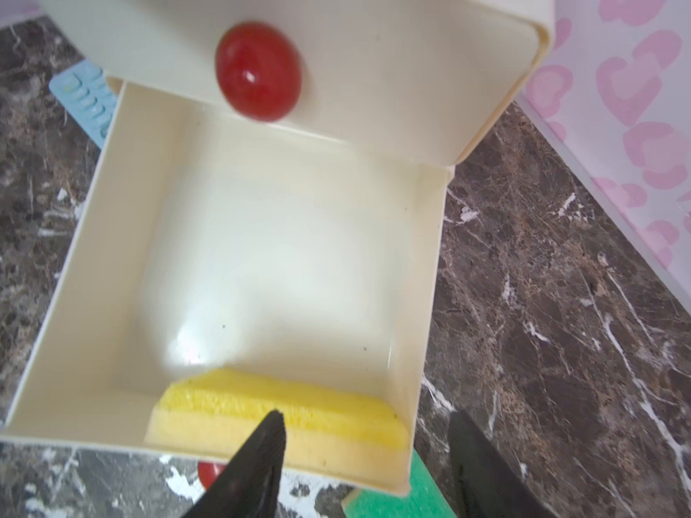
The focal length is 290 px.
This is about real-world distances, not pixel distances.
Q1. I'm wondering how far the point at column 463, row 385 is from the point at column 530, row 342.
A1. 8.5 cm.

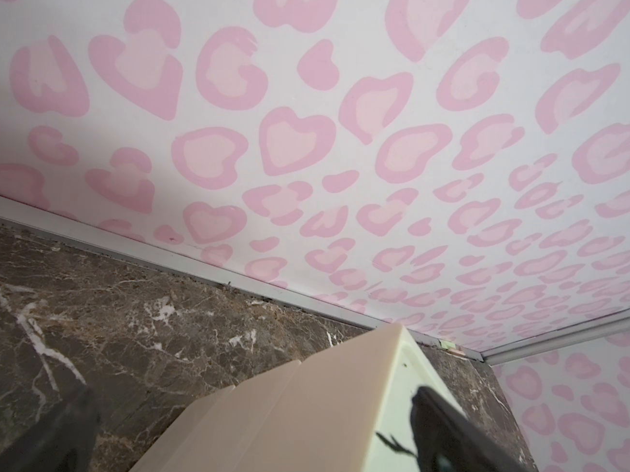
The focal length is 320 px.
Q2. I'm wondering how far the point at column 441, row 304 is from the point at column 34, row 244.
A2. 64.4 cm.

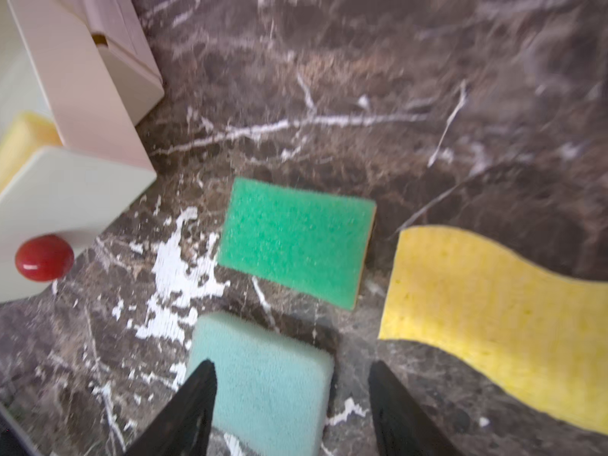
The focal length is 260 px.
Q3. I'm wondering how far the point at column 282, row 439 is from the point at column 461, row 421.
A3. 11.2 cm.

